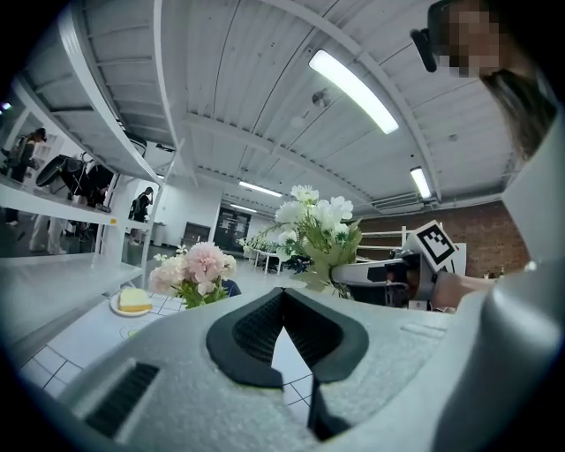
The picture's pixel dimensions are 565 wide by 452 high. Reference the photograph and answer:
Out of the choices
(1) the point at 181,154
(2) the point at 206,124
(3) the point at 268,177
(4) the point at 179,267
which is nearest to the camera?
(4) the point at 179,267

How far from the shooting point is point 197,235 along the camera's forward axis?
164.04 inches

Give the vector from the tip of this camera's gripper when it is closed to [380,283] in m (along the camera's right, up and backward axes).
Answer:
(0.121, -0.029, -0.035)

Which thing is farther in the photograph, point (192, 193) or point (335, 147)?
point (192, 193)

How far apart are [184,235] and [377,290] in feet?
17.02

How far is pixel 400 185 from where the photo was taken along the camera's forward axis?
263.9cm

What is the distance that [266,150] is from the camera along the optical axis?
2.26m

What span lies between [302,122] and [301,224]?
5.816 ft

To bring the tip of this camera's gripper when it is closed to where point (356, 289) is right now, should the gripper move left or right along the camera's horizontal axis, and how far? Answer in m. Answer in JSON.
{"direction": "right", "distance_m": 0.105}

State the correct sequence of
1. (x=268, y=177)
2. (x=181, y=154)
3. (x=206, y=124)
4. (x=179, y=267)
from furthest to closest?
(x=268, y=177) > (x=181, y=154) > (x=206, y=124) > (x=179, y=267)

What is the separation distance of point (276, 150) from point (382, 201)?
3413 mm

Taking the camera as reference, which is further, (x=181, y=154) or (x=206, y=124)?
(x=181, y=154)

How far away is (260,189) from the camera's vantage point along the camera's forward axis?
11.463 feet

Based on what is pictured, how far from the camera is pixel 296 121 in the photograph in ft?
4.79

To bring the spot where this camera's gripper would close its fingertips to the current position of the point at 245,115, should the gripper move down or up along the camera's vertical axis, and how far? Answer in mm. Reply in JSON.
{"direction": "up", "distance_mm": 1753}

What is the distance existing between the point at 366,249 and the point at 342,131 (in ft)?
12.82

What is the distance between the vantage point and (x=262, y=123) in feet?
6.15

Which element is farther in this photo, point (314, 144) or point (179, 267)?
point (314, 144)

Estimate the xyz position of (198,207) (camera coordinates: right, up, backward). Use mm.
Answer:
(-2963, 542, -4189)

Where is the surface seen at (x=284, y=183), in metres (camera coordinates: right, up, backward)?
(0.054, 1.134, -3.736)

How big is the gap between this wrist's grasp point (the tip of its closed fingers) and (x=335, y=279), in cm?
10.7

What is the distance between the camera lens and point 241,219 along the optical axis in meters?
4.98

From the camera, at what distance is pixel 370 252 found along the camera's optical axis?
3971 mm

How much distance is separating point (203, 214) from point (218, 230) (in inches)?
32.15

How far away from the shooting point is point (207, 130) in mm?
1824

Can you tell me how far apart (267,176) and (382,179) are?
2.93 m

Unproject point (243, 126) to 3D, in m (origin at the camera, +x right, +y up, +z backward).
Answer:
(-0.690, 1.673, -1.976)
